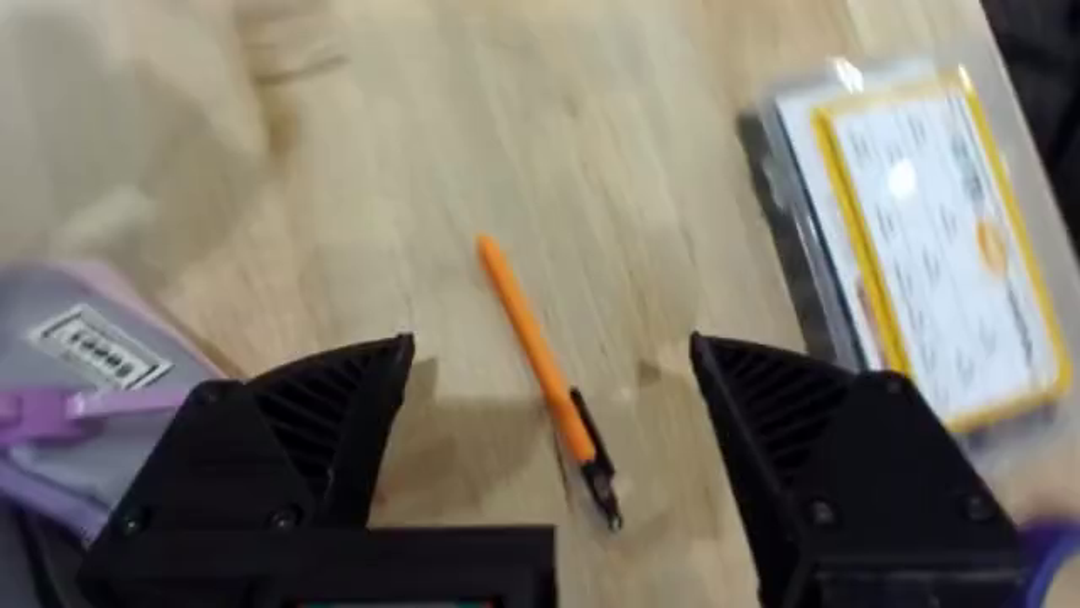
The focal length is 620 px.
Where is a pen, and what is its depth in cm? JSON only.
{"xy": [576, 424], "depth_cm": 28.6}
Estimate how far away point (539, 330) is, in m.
0.292
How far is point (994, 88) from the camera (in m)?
0.319
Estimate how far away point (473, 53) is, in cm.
30.9
